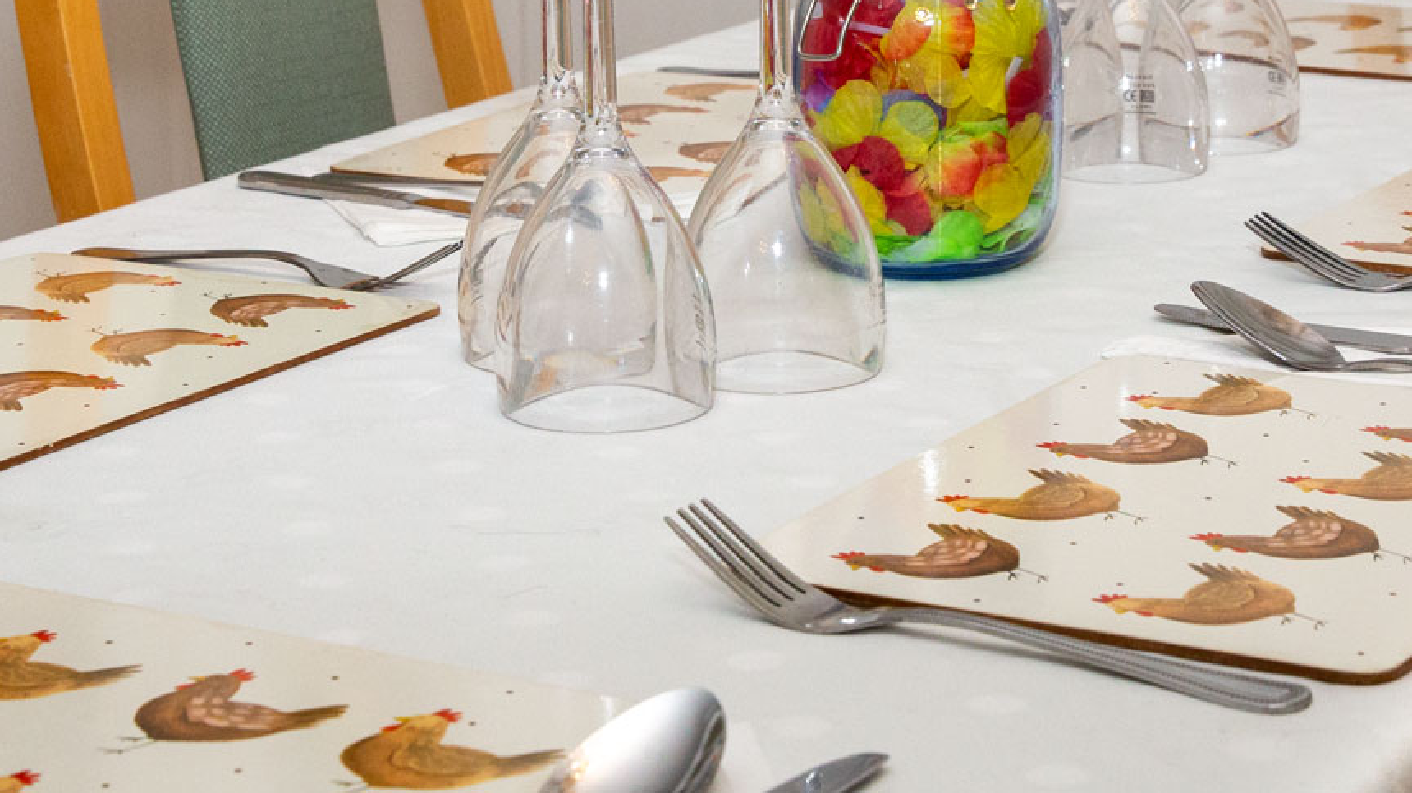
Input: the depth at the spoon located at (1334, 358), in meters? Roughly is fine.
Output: That's 1.20 m.
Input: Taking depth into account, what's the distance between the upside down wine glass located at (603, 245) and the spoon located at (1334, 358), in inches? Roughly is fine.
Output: My estimate is 9 in.
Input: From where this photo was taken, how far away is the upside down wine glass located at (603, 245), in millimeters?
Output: 1146 mm from the camera.
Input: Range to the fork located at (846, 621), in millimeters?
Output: 993 mm.
